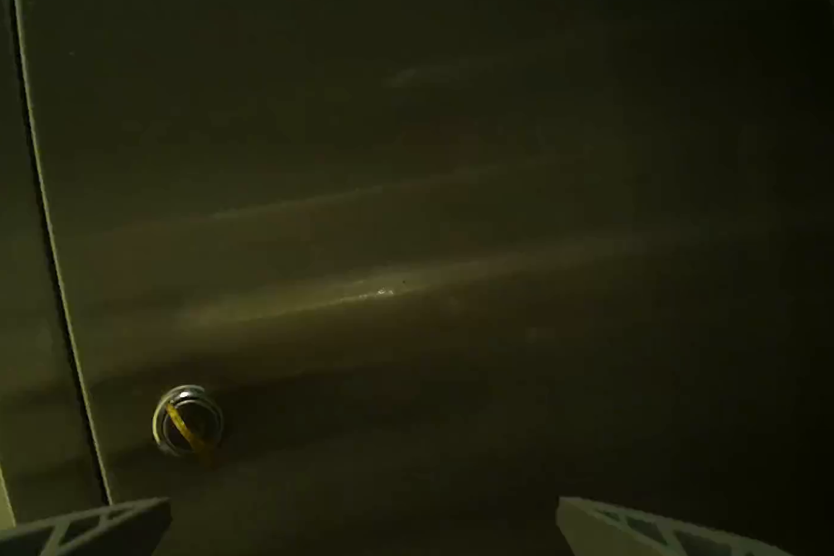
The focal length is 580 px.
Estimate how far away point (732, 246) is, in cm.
23.7
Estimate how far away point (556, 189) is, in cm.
20.2
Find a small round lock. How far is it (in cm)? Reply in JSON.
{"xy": [189, 419], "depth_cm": 16.3}
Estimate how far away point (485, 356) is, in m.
0.196
